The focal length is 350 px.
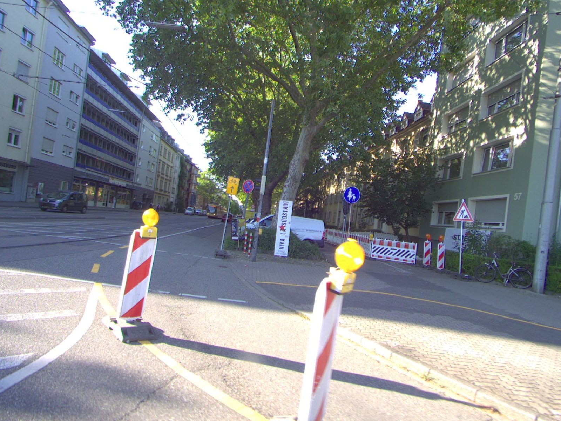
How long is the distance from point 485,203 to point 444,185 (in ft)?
8.37

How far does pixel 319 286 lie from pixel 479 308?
3851 millimetres

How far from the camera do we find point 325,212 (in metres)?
61.9

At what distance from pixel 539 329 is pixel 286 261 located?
28.1 feet

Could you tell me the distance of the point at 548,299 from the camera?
11079mm

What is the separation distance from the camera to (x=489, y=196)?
58.5 feet

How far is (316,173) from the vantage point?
40.1m

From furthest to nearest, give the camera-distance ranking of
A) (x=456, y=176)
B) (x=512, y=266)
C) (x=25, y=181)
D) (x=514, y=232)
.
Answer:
(x=25, y=181) → (x=456, y=176) → (x=514, y=232) → (x=512, y=266)

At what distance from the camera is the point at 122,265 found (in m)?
8.41

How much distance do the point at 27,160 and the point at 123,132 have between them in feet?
85.4

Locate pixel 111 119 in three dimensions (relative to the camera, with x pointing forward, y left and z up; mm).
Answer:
(47449, 23082, 11882)

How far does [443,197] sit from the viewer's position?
2236 centimetres

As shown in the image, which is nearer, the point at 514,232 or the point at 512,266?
the point at 512,266

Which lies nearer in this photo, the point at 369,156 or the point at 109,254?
the point at 109,254

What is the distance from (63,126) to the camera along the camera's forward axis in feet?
117

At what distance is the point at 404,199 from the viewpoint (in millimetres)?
21359

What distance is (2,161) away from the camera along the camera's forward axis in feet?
86.8

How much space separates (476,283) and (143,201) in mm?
66398

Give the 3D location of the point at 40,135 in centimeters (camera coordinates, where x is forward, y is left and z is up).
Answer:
(3203, 2214, 665)

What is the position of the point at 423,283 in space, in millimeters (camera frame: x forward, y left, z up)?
(11501, -4775, -2337)

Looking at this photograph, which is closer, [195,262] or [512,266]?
[195,262]

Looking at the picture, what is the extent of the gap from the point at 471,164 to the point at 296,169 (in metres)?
10.5

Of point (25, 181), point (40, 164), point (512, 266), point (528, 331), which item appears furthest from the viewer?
point (40, 164)
